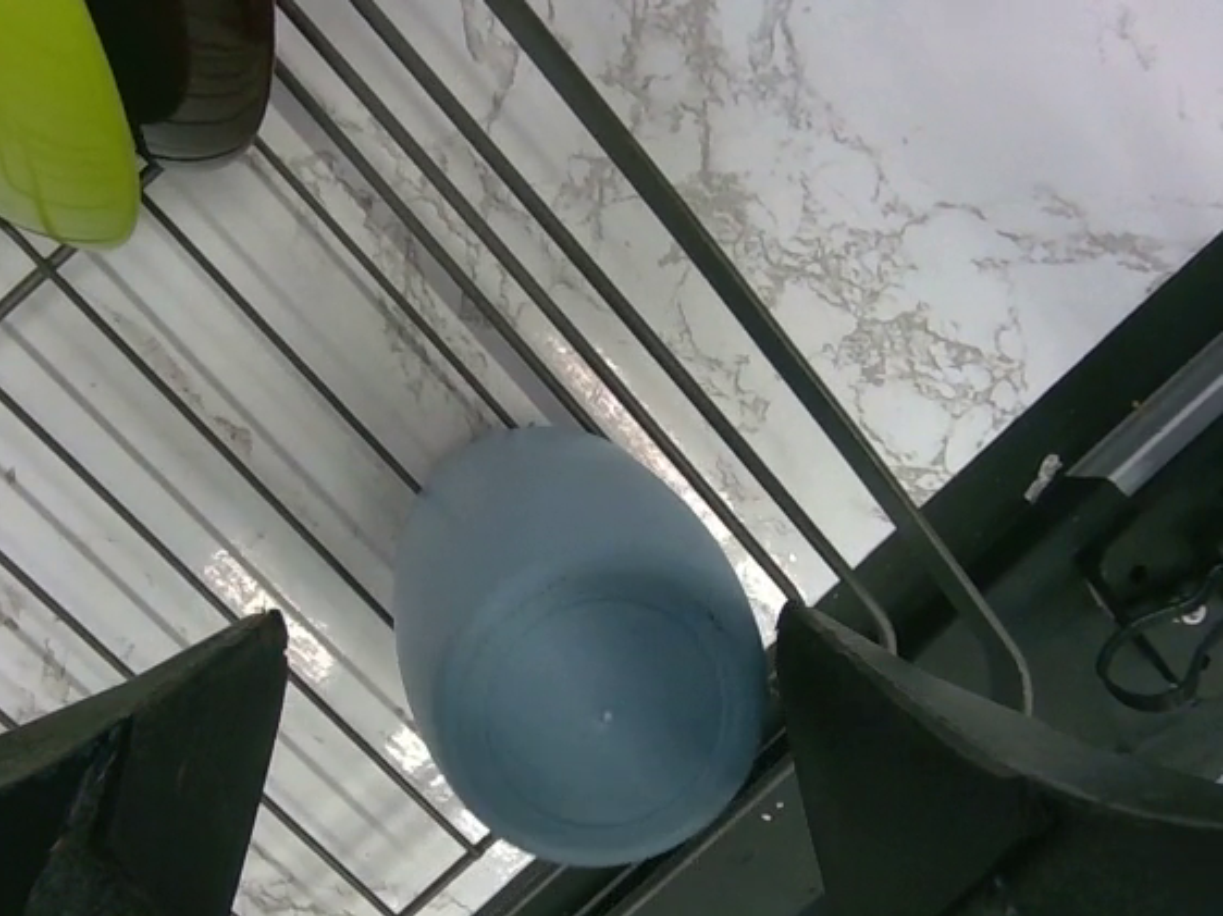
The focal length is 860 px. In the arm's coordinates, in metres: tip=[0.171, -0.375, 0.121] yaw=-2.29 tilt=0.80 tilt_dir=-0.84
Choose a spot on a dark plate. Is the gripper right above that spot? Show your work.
Dark plate: at (190, 59)
Where the gripper would land: (529, 631)
Offset right in the picture: about -0.057 m
Offset up in the picture: about 0.099 m
Picture right, in the arm's axes = (cos(yaw), sin(yaw)) = (cos(-2.29), sin(-2.29)) = (-0.659, -0.752)
Picture up, in the arm's axes = (-sin(yaw), cos(yaw)) = (0.752, -0.659)
Move = offset right * picture right + offset up * picture up = -0.057 * (-0.659, -0.752) + 0.099 * (0.752, -0.659) = (0.112, -0.022) m
Target = tip + move = (0.171, -0.375) + (0.112, -0.022) = (0.283, -0.397) m
Distance to move = sqrt(0.112^2 + (-0.022)^2) = 0.114 m
Lined up (within 0.02 m)? 0.114 >= 0.02, so no
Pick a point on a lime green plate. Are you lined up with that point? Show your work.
Lime green plate: at (1, 85)
Where the gripper would land: (529, 631)
Offset right in the picture: about -0.086 m
Offset up in the picture: about 0.092 m
Picture right, in the arm's axes = (cos(yaw), sin(yaw)) = (cos(-2.29), sin(-2.29)) = (-0.659, -0.752)
Picture up, in the arm's axes = (-sin(yaw), cos(yaw)) = (0.752, -0.659)
Move = offset right * picture right + offset up * picture up = -0.086 * (-0.659, -0.752) + 0.092 * (0.752, -0.659) = (0.126, 0.004) m
Target = tip + move = (0.171, -0.375) + (0.126, 0.004) = (0.297, -0.371) m
Distance to move = sqrt(0.126^2 + 0.004^2) = 0.126 m
Lined up (within 0.02 m)? 0.126 >= 0.02, so no
